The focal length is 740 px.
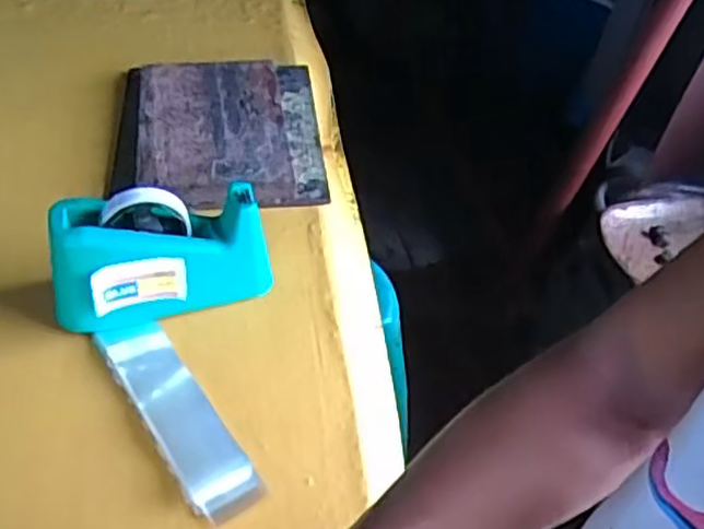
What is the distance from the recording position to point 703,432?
24.7cm

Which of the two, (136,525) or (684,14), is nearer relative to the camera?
(136,525)

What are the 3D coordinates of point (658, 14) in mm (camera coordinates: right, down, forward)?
(499, -407, 1211)

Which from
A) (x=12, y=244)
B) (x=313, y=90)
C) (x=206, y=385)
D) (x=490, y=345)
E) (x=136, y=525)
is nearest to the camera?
(x=136, y=525)

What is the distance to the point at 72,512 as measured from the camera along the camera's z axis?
57.1 centimetres

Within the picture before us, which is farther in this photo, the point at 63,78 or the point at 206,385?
the point at 63,78

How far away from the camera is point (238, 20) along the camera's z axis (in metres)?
1.150

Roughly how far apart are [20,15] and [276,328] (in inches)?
28.31

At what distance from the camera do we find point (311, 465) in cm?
62.2

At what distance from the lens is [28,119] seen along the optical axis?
0.962m

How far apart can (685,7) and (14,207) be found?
1.024 metres

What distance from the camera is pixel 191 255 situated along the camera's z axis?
69.2 centimetres

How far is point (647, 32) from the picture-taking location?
1240 mm

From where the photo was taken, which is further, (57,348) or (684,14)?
(684,14)

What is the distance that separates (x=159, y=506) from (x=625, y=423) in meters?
0.374

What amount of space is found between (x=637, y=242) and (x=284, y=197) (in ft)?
2.387

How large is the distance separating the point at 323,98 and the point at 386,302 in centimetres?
31.4

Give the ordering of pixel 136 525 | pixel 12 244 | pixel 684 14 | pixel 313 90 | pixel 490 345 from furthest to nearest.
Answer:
pixel 490 345 > pixel 684 14 > pixel 313 90 > pixel 12 244 > pixel 136 525

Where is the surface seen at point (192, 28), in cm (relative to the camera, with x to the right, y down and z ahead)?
(-24.0, -35.5, 112.2)

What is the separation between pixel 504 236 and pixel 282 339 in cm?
121.5

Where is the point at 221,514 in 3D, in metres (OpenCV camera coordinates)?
(-0.103, 0.197, 0.587)

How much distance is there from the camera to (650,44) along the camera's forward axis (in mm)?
1241

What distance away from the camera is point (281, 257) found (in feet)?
2.587
